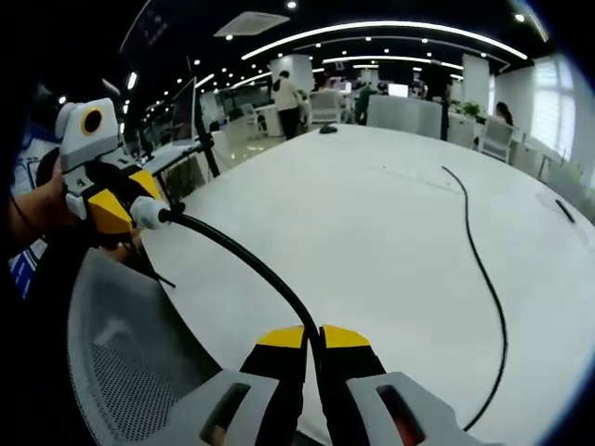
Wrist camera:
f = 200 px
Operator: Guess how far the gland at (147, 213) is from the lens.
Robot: Roughly 91 mm from the viewpoint.
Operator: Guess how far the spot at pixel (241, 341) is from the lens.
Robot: Roughly 214 mm from the viewpoint.
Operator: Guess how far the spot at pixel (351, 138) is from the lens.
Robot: Roughly 806 mm from the viewpoint.
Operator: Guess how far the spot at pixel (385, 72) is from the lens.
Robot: Roughly 2411 mm from the viewpoint.
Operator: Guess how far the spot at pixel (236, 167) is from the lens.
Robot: Roughly 691 mm from the viewpoint.
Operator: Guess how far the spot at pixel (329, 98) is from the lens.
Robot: Roughly 2506 mm from the viewpoint.
